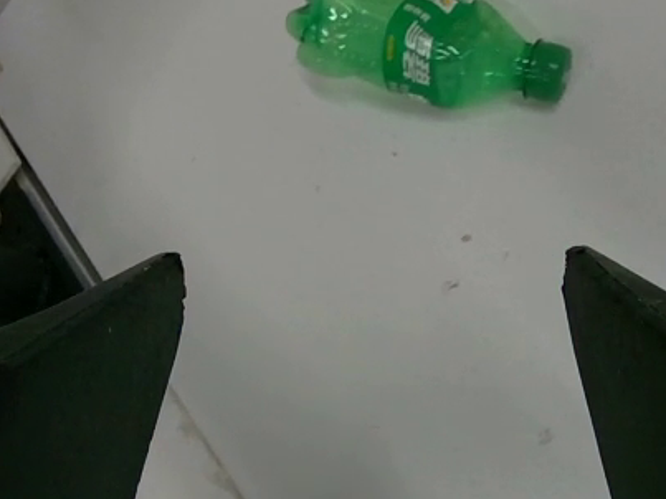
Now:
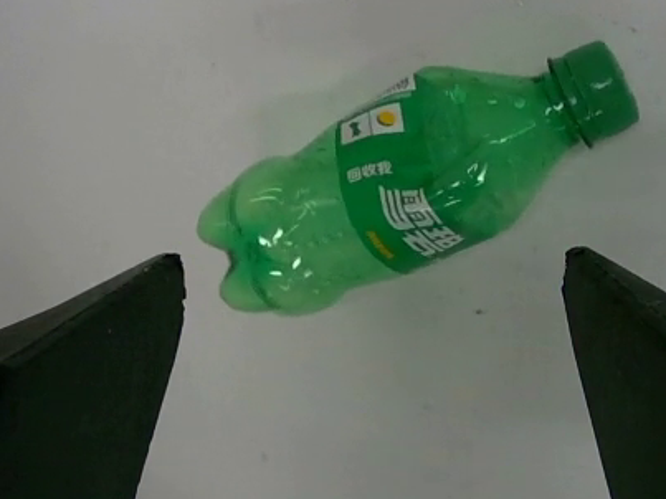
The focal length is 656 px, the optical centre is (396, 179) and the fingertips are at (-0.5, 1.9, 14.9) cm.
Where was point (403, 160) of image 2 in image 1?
[437, 21]
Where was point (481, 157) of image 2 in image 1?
[471, 50]
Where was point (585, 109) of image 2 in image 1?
[535, 71]
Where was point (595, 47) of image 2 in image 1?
[564, 49]
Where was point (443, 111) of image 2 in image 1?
[473, 21]
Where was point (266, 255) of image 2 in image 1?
[328, 19]
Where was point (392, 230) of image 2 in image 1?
[403, 44]
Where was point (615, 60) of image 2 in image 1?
[570, 62]
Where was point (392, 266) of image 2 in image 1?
[384, 69]
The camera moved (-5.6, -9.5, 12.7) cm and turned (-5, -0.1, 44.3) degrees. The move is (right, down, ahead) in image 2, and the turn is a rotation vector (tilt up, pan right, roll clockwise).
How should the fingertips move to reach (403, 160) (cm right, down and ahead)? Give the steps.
In image 1: (437, 21)
Lens distortion: small
Corrected for the turn = (437, 21) rotated by (5, 0.1, -44.3) degrees = (293, -19)
Shift in y = -19 - 160 = -179 px
Pixels from centre = -19 - 179 = -198 px
Depth = (focal length * move down - pixels from centre * move ahead) / shift = (656 * (-9.5) - (-198) * 12.7) / (-179) = (-6232 - (-2514.6)) / (-179) = -3717.4 / (-179) = 20.8 cm
Right of the camera = (x - centre x) * depth / focal length = (403 - 396) * 20.8 / 656 = 0.2 cm
Down from the camera = (y - centre y) * depth / focal length = (160 - 179) * 20.8 / 656 = -0.6 cm
From the fingertips = (right, down, depth) - fingertips = (0.2, -0.6, 20.8) - (-0.5, 1.9, 14.9) = (0.7, -2.5, 5.9) cm
Between the fingers? no
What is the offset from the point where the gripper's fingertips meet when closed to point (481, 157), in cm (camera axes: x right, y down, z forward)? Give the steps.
In image 1: (471, 50)
Lens distortion: small
Corrected for the turn = (471, 50) rotated by (5, 0.1, -44.3) degrees = (338, -22)
Shift in y = -22 - 157 = -179 px
Pixels from centre = -22 - 179 = -201 px
Depth = (focal length * move down - pixels from centre * move ahead) / shift = (656 * (-9.5) - (-201) * 12.7) / (-179) = (-6232 - (-2552.7)) / (-179) = -3679.3 / (-179) = 20.6 cm
Right of the camera = (x - centre x) * depth / focal length = (481 - 396) * 20.6 / 656 = 2.7 cm
Down from the camera = (y - centre y) * depth / focal length = (157 - 179) * 20.6 / 656 = -0.7 cm
From the fingertips = (right, down, depth) - fingertips = (2.7, -0.7, 20.6) - (-0.5, 1.9, 14.9) = (3.2, -2.6, 5.7) cm
Between the fingers? no
